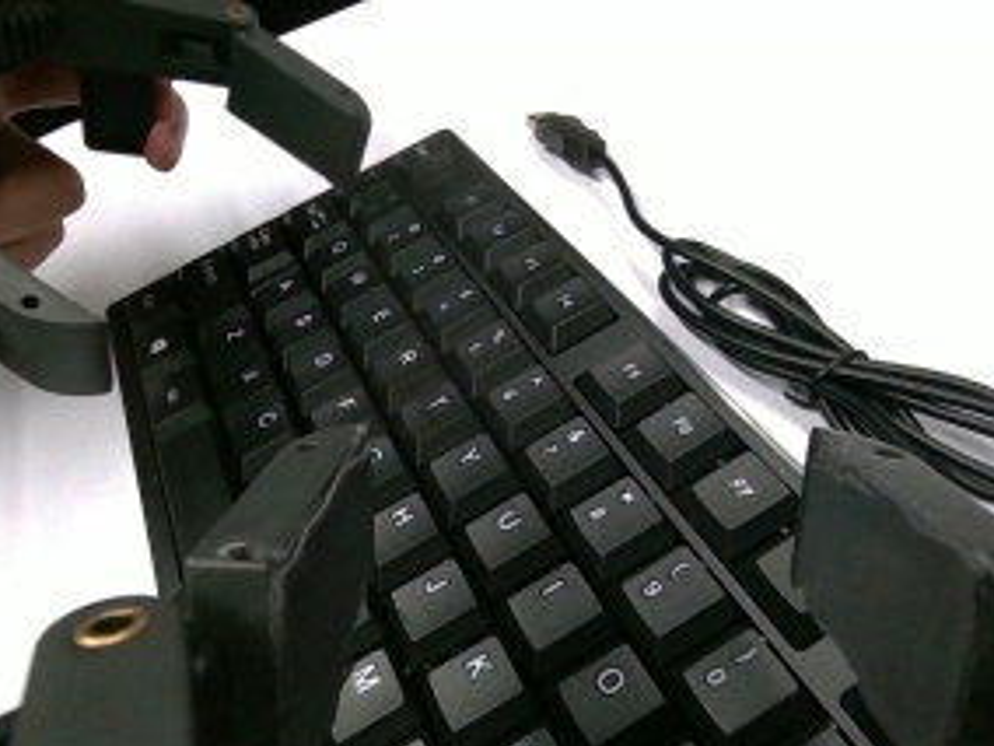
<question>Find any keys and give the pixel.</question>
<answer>474,464</answer>
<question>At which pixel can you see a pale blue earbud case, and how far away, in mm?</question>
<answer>No pale blue earbud case in view, so I can't say.</answer>
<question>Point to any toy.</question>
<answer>I can't find the toy in this picture.</answer>
